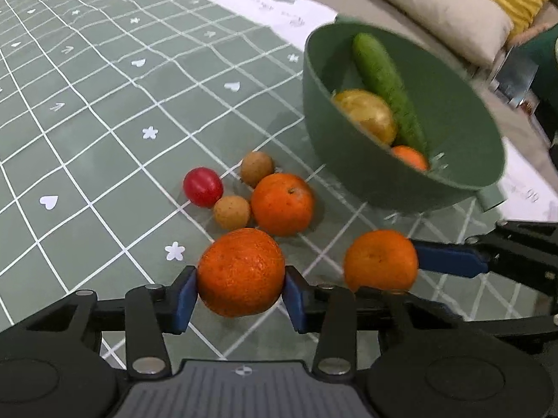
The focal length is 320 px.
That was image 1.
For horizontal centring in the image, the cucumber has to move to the left.
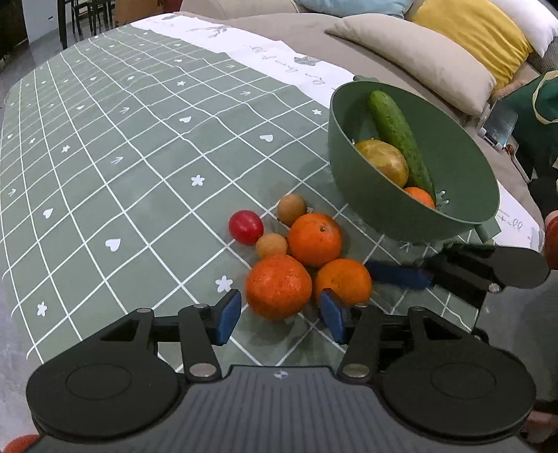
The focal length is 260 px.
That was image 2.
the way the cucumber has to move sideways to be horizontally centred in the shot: left.
